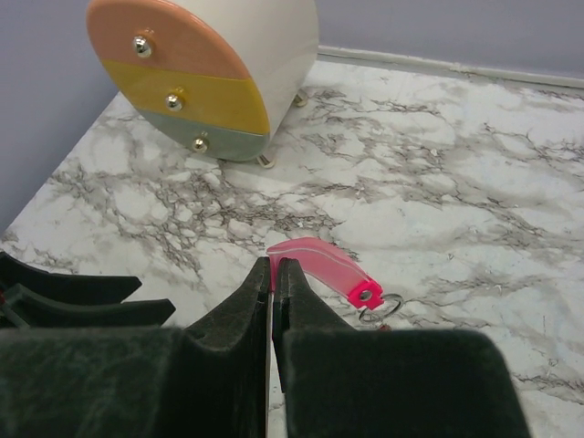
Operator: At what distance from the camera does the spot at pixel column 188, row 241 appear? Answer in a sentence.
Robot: The image puts the spot at pixel column 188, row 241 at a depth of 19 in.
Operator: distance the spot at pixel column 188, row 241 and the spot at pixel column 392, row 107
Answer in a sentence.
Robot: The 3D distance between the spot at pixel column 188, row 241 and the spot at pixel column 392, row 107 comes to 14 in.
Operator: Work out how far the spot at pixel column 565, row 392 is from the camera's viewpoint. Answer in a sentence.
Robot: Along the camera's viewing axis, the spot at pixel column 565, row 392 is 13 in out.
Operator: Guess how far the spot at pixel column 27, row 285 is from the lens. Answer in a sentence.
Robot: In camera coordinates, the spot at pixel column 27, row 285 has a depth of 12 in.
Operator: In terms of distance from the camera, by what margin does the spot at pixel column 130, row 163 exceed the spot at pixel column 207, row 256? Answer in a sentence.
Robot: The spot at pixel column 130, row 163 sits deeper in the scene than the spot at pixel column 207, row 256, by 4 in.
